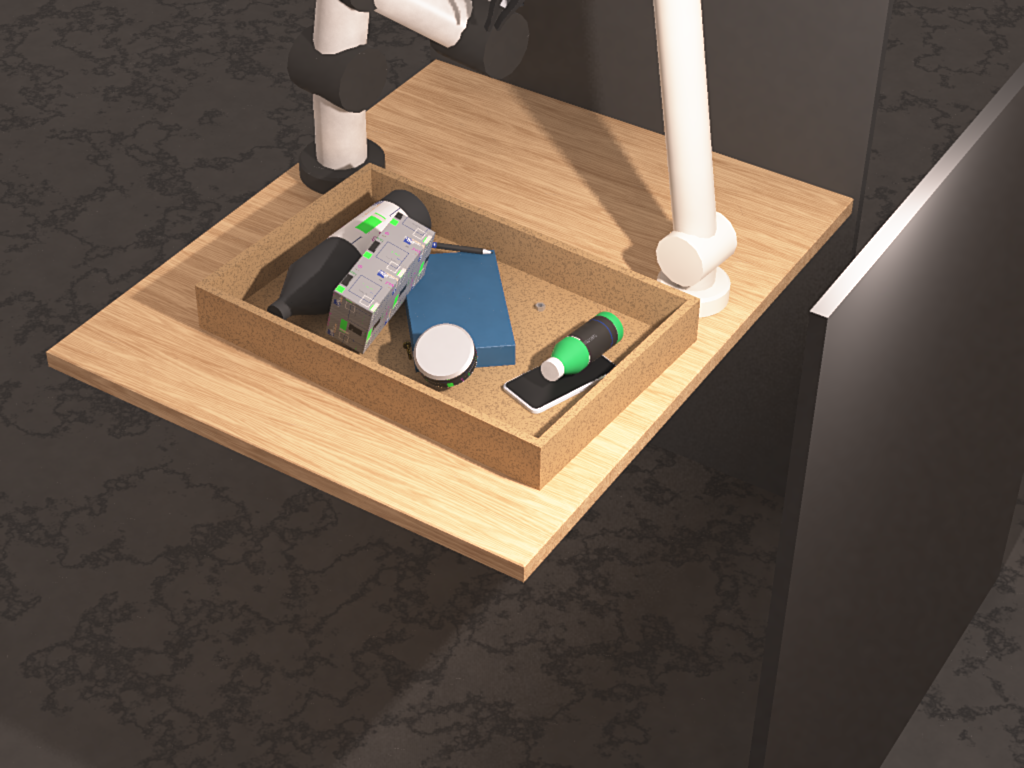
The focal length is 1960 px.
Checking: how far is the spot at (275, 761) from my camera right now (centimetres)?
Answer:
307 cm
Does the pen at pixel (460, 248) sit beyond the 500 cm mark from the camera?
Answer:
No
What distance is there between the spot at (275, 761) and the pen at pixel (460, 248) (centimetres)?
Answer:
86 cm
